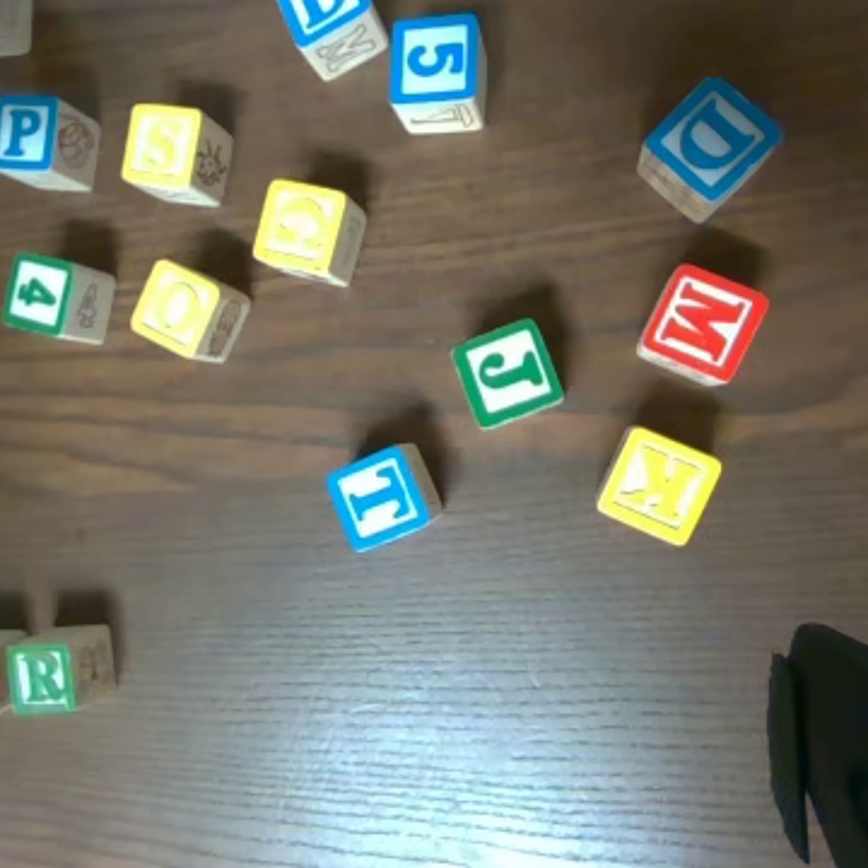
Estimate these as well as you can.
[request] From the camera's perspective, is 'to the right of the yellow-faced block near (664, 473)' a wrong description of where the green-framed cube near (507, 374) is?
[reply] yes
[request] If the green-framed cube near (507, 374) were slid straight toward the yellow-faced block near (664, 473), would it move right or left across the image?
[reply] right
